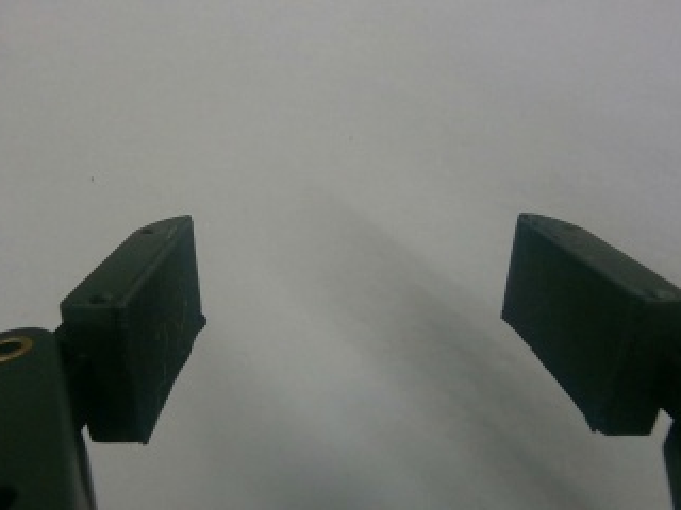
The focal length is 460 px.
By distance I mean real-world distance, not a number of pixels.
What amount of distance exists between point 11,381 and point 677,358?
9.5 cm

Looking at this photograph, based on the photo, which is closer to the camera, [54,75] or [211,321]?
[211,321]

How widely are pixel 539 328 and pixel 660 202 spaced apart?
7.9cm

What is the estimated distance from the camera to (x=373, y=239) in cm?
15.3

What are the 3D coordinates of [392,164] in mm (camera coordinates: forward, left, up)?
(163, -18, 32)

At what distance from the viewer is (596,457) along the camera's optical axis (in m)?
0.117

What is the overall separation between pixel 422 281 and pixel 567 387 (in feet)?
0.207

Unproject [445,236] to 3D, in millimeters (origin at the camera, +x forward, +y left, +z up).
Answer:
(149, -33, 6)

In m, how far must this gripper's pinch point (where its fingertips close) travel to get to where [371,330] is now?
0.033

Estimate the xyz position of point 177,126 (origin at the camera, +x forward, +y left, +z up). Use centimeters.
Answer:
(19.3, 6.9, 5.5)

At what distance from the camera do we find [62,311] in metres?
0.066

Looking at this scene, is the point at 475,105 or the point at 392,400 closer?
the point at 392,400

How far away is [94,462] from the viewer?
0.142 metres

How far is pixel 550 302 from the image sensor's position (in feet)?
0.293

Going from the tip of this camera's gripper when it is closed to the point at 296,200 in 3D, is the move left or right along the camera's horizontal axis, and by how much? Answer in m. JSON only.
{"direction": "left", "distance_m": 0.020}

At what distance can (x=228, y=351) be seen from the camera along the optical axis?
0.148 meters

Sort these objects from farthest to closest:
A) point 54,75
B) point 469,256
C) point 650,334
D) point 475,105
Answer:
point 54,75 → point 475,105 → point 469,256 → point 650,334

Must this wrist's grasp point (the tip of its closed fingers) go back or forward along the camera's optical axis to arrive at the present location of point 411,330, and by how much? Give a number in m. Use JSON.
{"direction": "forward", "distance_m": 0.026}

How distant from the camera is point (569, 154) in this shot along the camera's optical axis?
15.2cm

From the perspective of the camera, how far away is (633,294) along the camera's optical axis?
71 mm

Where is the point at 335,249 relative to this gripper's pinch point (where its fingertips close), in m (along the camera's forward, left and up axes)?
(0.042, 0.006, 0.008)

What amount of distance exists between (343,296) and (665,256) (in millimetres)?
93

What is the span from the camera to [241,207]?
0.169 m

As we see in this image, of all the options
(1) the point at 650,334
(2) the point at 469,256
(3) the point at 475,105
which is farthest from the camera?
(3) the point at 475,105

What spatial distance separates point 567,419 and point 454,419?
2.8 cm

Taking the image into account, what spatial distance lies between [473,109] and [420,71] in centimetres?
2.8

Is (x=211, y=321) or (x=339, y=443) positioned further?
(x=211, y=321)
